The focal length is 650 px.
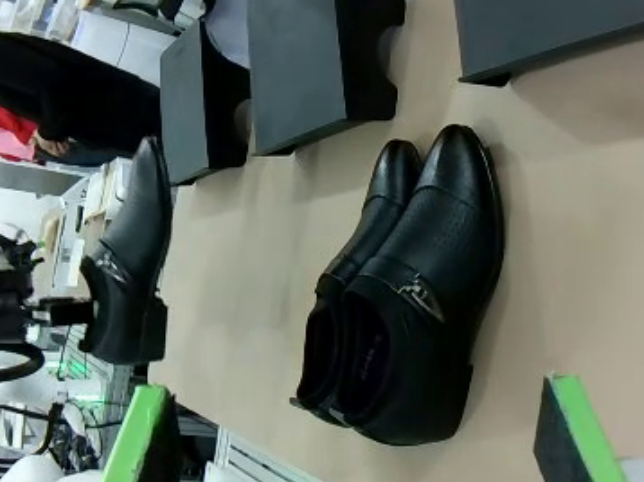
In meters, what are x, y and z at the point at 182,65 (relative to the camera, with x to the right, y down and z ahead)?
(-0.239, -0.298, 1.064)

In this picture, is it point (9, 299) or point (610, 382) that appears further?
point (9, 299)

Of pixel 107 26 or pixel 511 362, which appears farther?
pixel 107 26

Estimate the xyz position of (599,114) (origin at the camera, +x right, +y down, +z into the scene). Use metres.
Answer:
(0.209, -0.095, 0.453)

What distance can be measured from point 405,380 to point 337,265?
0.140 metres

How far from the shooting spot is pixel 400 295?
0.490 m

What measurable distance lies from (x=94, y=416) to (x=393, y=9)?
1.834 metres

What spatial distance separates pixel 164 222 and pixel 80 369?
200.8 centimetres

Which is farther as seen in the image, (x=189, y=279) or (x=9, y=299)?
(x=189, y=279)

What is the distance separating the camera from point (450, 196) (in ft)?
1.720

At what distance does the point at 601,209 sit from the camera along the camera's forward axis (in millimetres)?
439

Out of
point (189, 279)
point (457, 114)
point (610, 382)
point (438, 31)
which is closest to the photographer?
point (610, 382)

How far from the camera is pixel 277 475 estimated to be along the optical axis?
1014 millimetres

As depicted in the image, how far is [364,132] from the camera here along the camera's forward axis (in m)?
0.734

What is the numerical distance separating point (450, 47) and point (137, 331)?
468mm

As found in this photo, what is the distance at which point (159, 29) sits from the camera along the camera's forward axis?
4.943 meters

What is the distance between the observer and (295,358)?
765 millimetres

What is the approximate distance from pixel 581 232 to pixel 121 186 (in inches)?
83.23

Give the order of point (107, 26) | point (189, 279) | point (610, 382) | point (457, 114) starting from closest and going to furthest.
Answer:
1. point (610, 382)
2. point (457, 114)
3. point (189, 279)
4. point (107, 26)

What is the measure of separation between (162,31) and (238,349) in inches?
181.53

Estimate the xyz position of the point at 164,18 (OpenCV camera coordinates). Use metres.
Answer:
(-1.163, -1.625, 4.496)

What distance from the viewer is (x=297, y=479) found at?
0.967 meters

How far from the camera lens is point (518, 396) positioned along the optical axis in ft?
1.545
